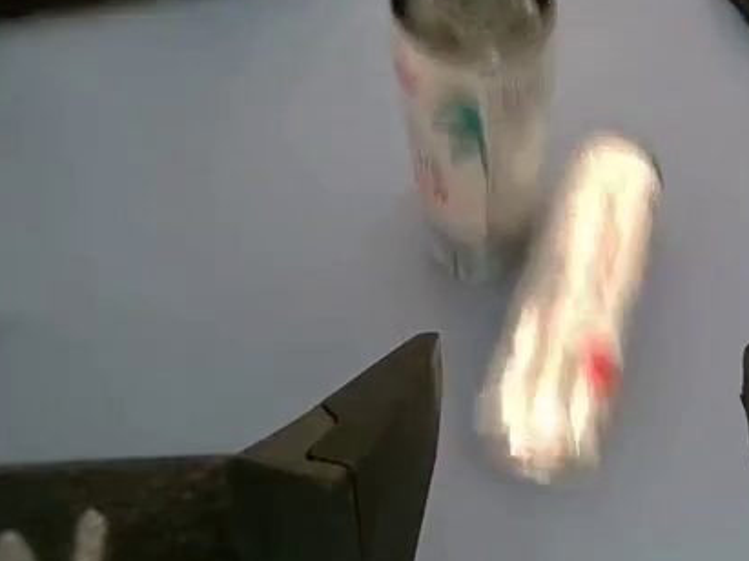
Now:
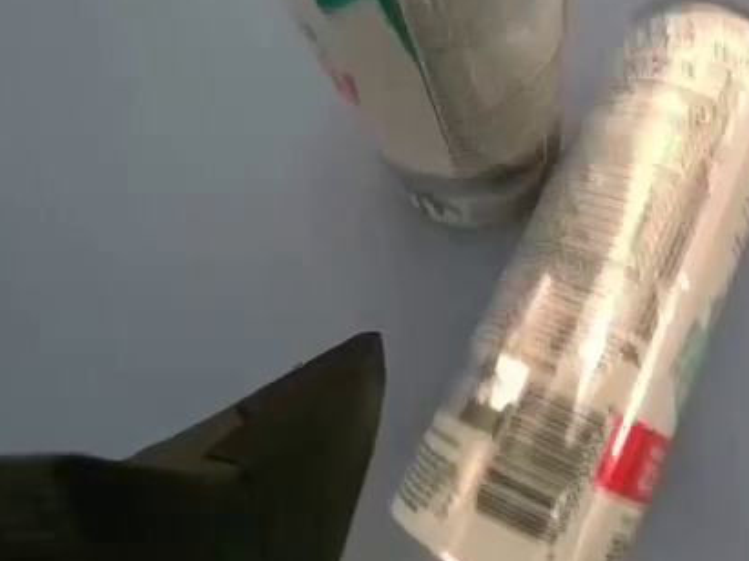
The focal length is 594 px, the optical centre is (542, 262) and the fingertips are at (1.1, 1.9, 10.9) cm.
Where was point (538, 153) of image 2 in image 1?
[520, 230]
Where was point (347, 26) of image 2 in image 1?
[460, 167]
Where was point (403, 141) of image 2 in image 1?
[463, 226]
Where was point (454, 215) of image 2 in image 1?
[474, 274]
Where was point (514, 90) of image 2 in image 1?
[516, 191]
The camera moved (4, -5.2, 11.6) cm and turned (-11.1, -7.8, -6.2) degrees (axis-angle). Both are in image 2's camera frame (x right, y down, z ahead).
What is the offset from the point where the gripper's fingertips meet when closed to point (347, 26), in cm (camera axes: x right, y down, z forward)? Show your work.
Match in image 1: (460, 167)
Lens distortion: small
Corrected for the turn = (460, 167) rotated by (11.1, 7.8, 6.2) degrees = (557, 41)
Shift in x = 557 - 347 = 210 px
Pixels from centre = 557 - 542 = 15 px
Depth = (focal length × move right - pixels from centre × move ahead) / shift = (594 × 4 - 15 × 11.6) / 210 = (2376 - 174) / 210 = 2202 / 210 = 10.5 cm
Right of the camera = (x - centre x) × depth / focal length = (347 - 542) × 10.5 / 594 = -3.4 cm
Down from the camera = (y - centre y) × depth / focal length = (26 - 262) × 10.5 / 594 = -4.2 cm
From the fingertips = (right, down, depth) - fingertips = (-3.4, -4.2, 10.5) - (1.1, 1.9, 10.9) = (-4.5, -6.1, -0.4) cm
Would closing now pinch that exact spot? no
